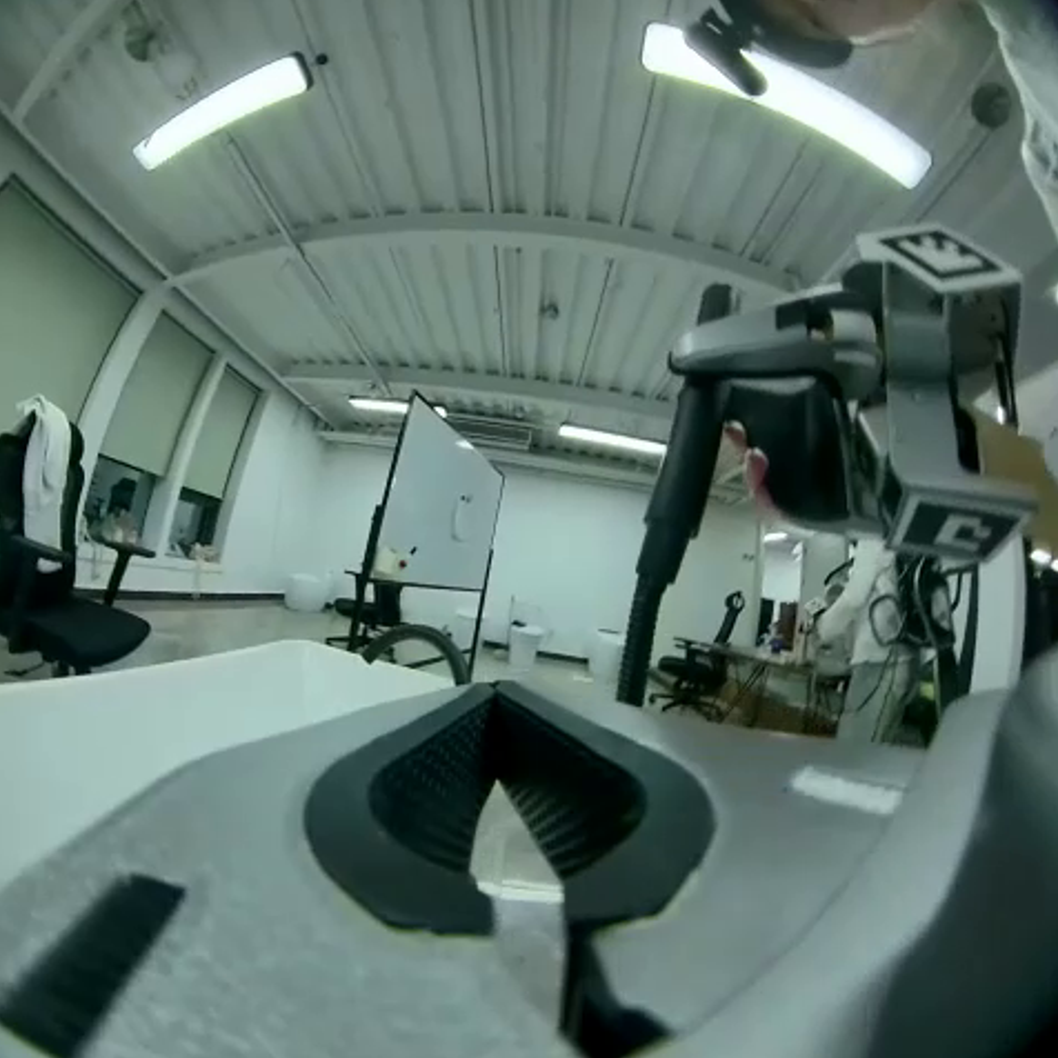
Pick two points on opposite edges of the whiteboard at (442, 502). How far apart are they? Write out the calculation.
Real span ≈ 84.0 cm
Opposite edges: (426, 583), (456, 433)
Span in pixels = √((456 − 426)² + (583 − 433)²) = 153 px
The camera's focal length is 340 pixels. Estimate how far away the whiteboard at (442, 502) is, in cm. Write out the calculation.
Distance = focal length × real span ÷ span in pixels = 340 × 84.0 ÷ 153 = 186.7 cm
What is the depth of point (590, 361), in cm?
268.2
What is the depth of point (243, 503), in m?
3.44
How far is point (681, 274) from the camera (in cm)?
161.8
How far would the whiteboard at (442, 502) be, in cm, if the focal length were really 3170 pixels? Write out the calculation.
Distance = focal length × real span ÷ span in pixels = 3170 × 84.0 ÷ 153 = 1740.4 cm
